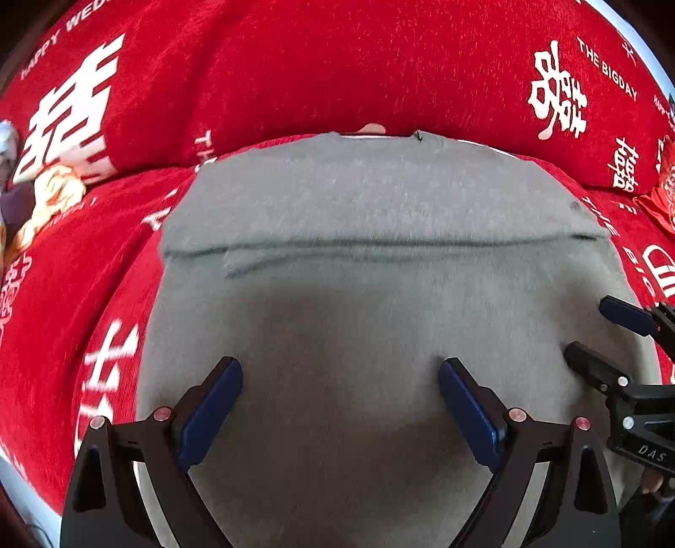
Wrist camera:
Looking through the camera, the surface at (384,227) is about 0.150 m away.
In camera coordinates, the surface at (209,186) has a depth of 0.202 m.
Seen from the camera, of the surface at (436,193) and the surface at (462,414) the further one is the surface at (436,193).
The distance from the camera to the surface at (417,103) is 0.280 m.
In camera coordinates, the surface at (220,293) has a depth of 0.137 m.
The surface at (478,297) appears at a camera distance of 0.136 m.
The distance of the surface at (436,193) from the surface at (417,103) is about 0.196 m.
